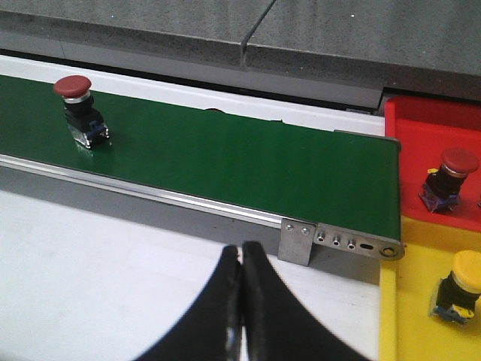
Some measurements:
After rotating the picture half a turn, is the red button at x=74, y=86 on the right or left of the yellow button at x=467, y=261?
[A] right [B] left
A
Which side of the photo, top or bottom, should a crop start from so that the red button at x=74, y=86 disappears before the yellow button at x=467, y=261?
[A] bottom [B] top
B
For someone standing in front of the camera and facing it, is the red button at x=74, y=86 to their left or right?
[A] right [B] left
A
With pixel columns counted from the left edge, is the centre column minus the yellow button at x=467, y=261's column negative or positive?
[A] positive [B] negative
B
